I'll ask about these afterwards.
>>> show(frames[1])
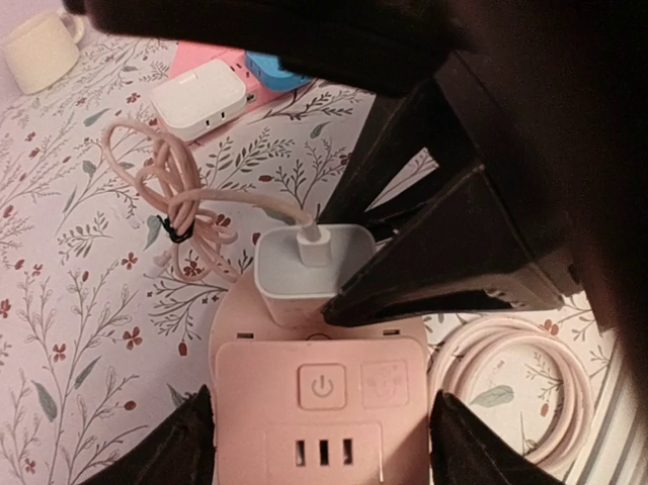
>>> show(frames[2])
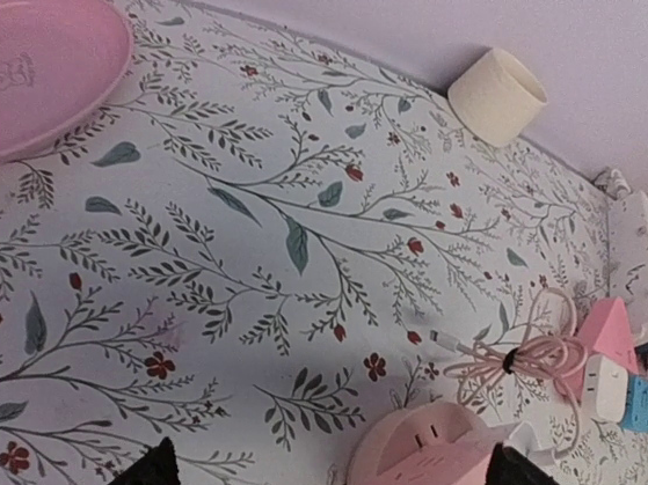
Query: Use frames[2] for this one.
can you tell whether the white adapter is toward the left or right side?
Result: right
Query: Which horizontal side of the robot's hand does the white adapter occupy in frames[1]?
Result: left
